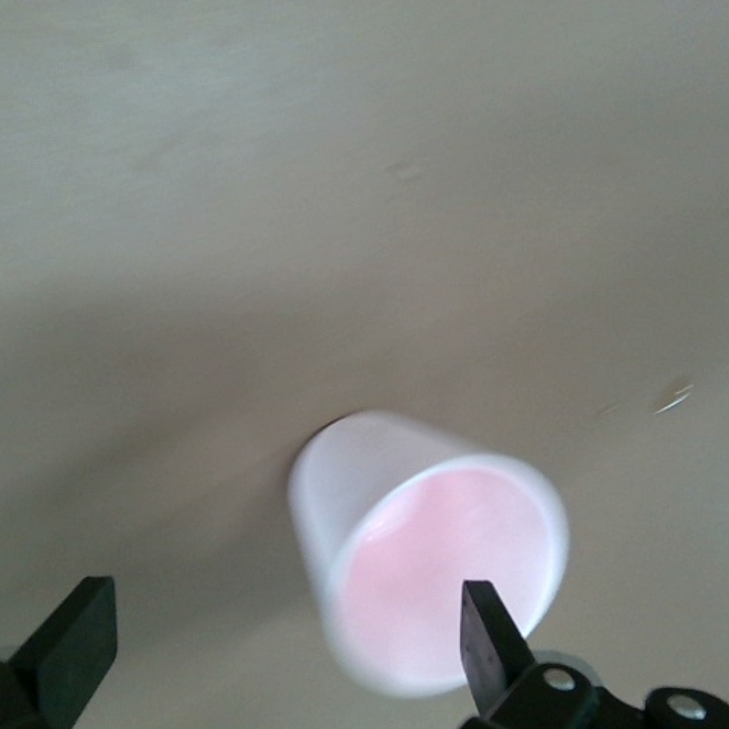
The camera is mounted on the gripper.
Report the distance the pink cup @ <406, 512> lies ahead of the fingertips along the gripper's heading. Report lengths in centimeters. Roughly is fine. about 6cm
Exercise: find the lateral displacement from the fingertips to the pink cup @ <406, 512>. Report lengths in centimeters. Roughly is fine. right by 4cm
